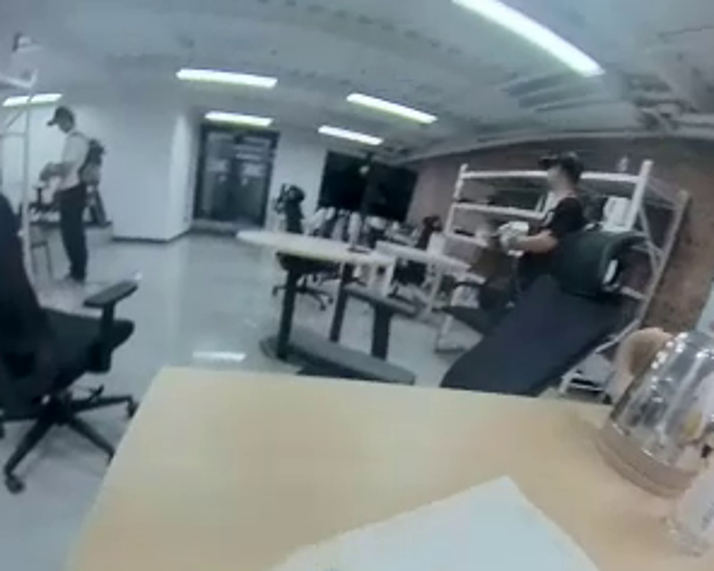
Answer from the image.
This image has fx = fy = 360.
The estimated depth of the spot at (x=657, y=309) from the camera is 109.0 inches.
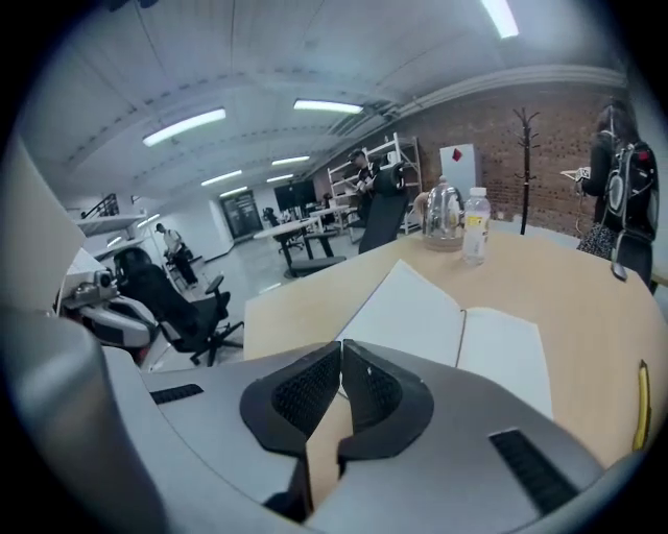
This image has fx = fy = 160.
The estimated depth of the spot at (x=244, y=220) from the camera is 204.9 inches.
